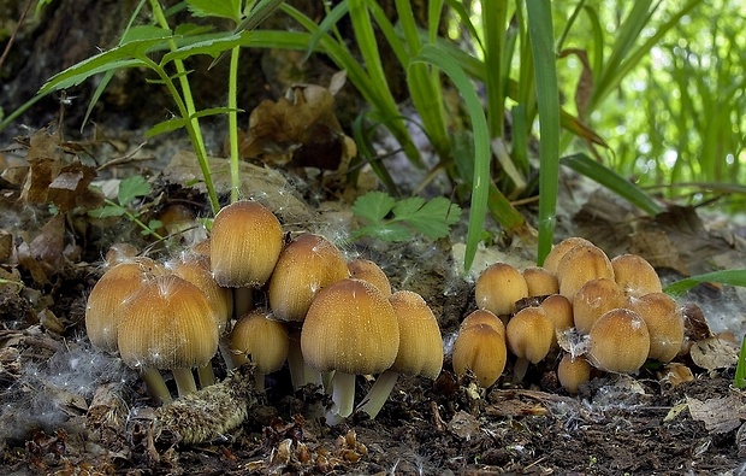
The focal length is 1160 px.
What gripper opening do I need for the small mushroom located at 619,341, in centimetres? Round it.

2 cm.

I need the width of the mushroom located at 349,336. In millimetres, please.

30 mm.

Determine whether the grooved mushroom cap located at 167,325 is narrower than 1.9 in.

Yes.

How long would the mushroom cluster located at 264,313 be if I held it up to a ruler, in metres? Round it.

0.11 m.

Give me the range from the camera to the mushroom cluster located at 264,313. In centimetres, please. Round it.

37 cm.

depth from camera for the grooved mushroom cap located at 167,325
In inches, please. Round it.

14 in.

